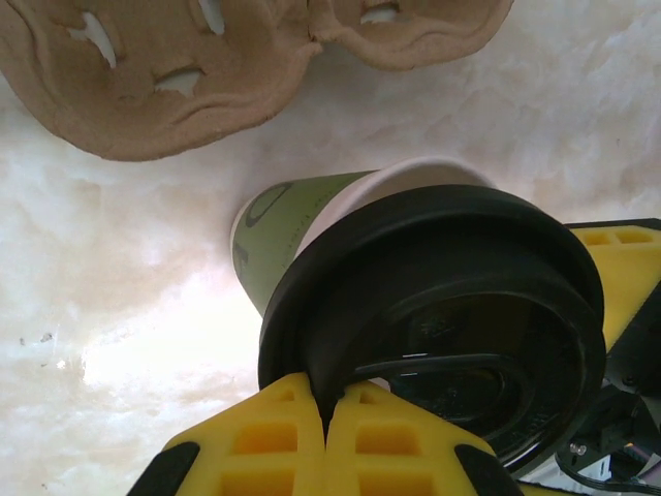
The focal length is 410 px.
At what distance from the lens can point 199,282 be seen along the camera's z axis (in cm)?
20.9

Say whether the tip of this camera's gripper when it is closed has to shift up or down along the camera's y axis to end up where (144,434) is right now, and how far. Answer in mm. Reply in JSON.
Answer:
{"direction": "down", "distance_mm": 65}

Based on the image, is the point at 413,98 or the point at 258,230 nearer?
the point at 258,230

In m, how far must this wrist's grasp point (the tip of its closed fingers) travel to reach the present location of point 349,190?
0.054

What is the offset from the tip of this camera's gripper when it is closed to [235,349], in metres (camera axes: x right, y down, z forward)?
(-0.049, 0.020, 0.131)

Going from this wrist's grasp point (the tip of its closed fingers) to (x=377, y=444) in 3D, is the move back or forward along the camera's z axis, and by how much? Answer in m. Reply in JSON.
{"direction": "back", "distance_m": 0.021}

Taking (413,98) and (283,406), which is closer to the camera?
(283,406)

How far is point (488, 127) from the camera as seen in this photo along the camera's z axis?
0.820 feet

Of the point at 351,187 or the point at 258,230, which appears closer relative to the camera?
the point at 351,187

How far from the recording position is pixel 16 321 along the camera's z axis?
0.183m

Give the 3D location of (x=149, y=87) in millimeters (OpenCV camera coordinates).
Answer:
(-77, -72, 177)

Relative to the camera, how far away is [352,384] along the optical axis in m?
0.087

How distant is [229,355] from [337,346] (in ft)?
0.530

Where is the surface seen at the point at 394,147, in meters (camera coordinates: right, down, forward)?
(0.040, -0.059, 0.230)

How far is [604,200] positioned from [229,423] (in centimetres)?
33.4

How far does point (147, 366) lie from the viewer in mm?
209

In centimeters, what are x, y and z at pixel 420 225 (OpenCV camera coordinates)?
(1.9, -0.5, 8.1)

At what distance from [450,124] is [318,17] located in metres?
0.110

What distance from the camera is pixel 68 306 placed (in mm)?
189

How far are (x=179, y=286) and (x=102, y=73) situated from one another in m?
0.101

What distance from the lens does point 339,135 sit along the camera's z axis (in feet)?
0.711

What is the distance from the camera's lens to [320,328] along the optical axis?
0.275ft

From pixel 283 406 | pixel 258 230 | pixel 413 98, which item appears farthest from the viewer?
pixel 413 98

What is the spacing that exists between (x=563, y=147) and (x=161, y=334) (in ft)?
0.922

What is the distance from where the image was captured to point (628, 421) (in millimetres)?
371

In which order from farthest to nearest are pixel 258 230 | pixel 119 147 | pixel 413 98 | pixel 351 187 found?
1. pixel 413 98
2. pixel 258 230
3. pixel 119 147
4. pixel 351 187

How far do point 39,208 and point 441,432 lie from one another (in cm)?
18.6
